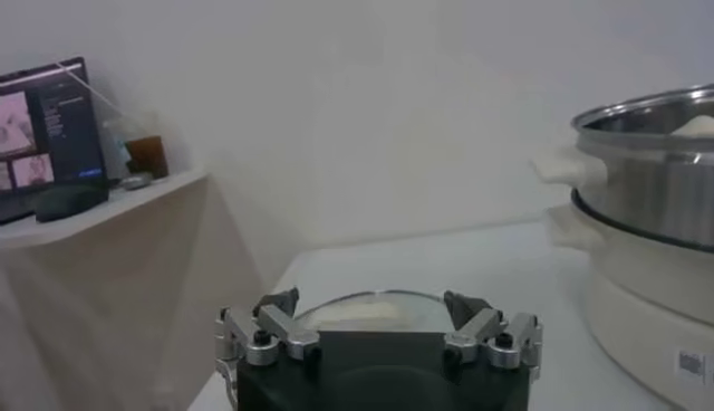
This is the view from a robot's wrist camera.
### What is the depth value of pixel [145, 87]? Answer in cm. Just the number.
73.9

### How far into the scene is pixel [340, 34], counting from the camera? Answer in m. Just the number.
0.642

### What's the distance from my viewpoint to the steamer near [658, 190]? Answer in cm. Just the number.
24.8

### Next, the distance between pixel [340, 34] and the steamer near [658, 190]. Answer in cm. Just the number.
54.4

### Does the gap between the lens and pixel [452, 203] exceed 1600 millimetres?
no

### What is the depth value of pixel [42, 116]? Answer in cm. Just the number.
75.2

